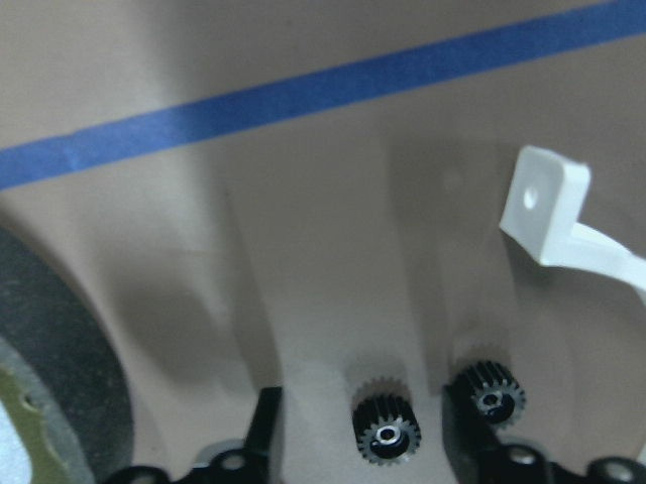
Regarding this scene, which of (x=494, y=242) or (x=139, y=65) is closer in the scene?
(x=139, y=65)

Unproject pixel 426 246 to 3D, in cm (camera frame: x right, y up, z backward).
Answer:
(3.0, -0.1, -14.1)

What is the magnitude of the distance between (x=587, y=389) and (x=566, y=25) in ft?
0.397

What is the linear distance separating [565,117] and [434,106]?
0.125 ft

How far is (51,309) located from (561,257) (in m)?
0.132

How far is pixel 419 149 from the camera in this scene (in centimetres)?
13.0

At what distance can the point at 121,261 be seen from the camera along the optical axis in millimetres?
134

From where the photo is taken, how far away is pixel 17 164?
122mm

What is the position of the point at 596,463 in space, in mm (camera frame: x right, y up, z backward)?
(61, -50, -106)

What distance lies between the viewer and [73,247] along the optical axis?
0.429 ft

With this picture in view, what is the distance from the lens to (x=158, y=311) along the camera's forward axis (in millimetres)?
140

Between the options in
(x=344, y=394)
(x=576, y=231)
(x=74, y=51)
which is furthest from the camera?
(x=344, y=394)

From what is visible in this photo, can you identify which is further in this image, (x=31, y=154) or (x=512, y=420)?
(x=512, y=420)

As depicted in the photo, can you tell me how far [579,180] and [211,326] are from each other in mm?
108

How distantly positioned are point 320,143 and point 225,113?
26mm

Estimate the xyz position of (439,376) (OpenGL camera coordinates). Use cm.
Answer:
(3.9, -4.5, -15.8)

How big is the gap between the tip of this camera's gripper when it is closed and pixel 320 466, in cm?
2.7

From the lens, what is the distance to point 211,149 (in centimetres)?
12.5

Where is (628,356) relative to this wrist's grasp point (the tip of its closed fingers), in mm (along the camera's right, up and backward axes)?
(92, 18, -1)

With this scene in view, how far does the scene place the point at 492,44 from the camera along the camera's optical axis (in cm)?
12.2

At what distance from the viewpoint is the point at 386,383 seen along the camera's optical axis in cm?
15.7

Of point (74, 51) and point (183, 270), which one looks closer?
point (74, 51)

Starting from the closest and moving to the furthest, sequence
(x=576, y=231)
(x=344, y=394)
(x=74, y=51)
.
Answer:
1. (x=74, y=51)
2. (x=576, y=231)
3. (x=344, y=394)

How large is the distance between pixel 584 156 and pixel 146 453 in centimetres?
16.8

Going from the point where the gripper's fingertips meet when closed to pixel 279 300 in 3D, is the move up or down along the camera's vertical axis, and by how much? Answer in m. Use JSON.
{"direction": "up", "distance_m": 0.040}

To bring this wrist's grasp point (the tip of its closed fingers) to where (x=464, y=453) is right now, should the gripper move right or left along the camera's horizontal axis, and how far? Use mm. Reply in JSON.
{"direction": "right", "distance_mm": 26}

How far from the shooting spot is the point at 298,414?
0.158 metres
